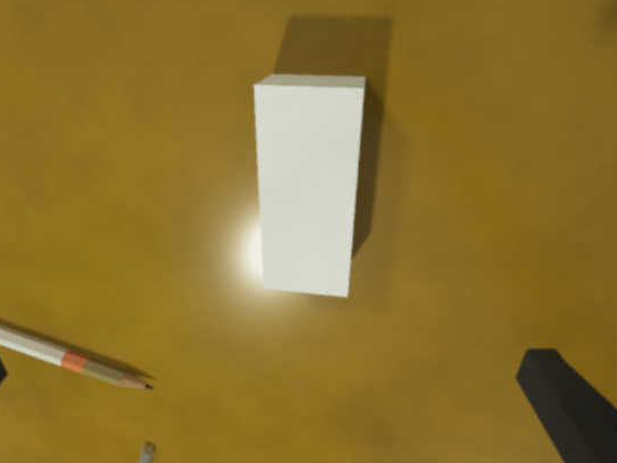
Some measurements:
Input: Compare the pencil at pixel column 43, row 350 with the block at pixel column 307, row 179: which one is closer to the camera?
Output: the block
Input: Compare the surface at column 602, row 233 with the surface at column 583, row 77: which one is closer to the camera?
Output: the surface at column 583, row 77
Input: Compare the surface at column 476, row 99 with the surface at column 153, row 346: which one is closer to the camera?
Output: the surface at column 476, row 99
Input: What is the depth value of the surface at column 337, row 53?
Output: 14.2 cm
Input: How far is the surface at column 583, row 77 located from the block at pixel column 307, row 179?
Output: 9.6 cm
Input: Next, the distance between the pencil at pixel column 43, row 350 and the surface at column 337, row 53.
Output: 22.8 cm
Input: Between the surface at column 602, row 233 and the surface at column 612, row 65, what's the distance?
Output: 6.2 cm
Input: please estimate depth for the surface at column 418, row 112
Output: 14.7 cm
